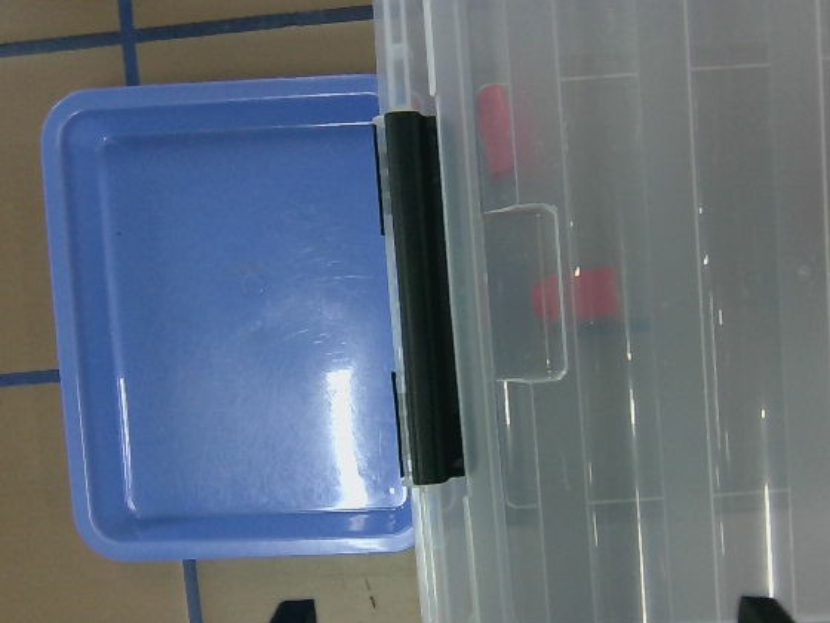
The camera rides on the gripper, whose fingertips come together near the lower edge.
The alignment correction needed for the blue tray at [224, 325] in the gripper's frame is 0.20 meters left and 0.05 meters up.
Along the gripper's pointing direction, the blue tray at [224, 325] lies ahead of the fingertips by 0.35 meters.
